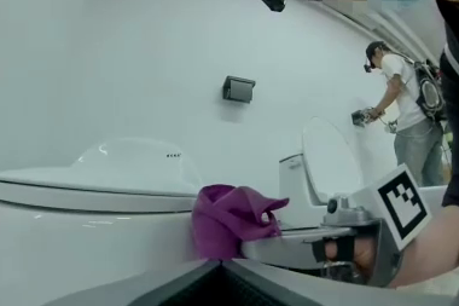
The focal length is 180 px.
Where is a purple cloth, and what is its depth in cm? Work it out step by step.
Position in the image: (227, 215)
Endpoints: (193, 219), (278, 227)
Span in pixels = √((278 − 193)² + (227 − 219)²) = 85 px
Physical span ≈ 8.2 cm
Depth = focal length × physical span ÷ span in pixels = 180 × 8.2 ÷ 85 = 17.4 cm
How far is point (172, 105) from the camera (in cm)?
97.7
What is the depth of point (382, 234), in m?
0.129
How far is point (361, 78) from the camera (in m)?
1.452
